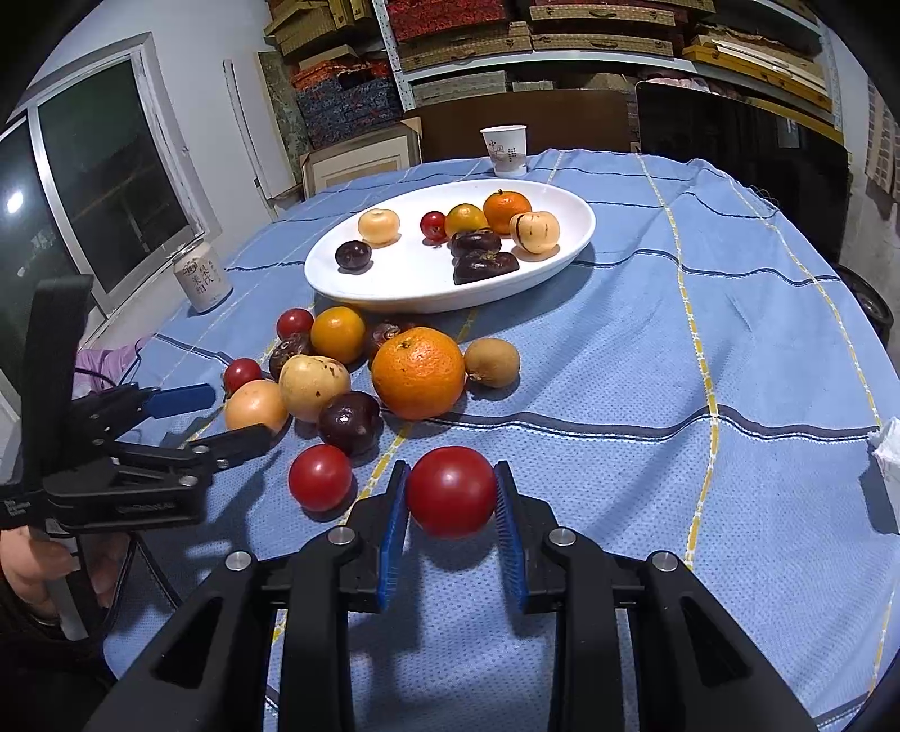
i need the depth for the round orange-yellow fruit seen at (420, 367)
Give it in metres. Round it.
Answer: I'd estimate 0.16 m.
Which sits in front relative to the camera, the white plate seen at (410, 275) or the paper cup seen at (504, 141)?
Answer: The white plate is closer.
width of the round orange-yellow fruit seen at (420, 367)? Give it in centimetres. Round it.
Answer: It measures about 4 cm.
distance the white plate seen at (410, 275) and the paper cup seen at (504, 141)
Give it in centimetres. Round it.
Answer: Close to 34 cm.
